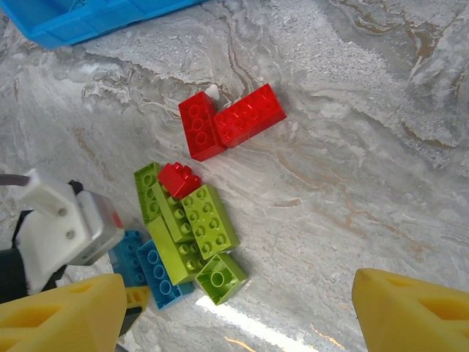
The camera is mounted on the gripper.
Q1. In a vertically flipped version of this photo, is the bright blue rectangular plastic tray @ (x=54, y=23) on the left or right?
A1. left

Q2. To keep the small red studded plastic brick @ (x=176, y=177) from colliding with the red lego @ (x=258, y=111), which sideways direction in the image should it not be moved, left or right?
A2. right

Q3. From the camera's view, which way should the red lego @ (x=258, y=111) not be slid if it is meant to get closer to the small red studded plastic brick @ (x=176, y=177) sideways: right or left?
A3. right

